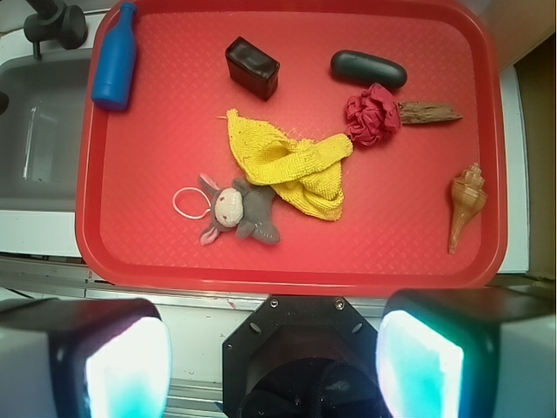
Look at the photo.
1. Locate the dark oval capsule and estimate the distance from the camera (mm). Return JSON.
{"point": [368, 69], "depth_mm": 274}
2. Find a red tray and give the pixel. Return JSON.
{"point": [287, 253]}
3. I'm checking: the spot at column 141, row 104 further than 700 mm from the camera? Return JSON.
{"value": false}
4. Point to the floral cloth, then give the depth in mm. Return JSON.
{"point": null, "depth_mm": null}
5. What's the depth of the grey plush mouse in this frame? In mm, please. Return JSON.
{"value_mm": 252}
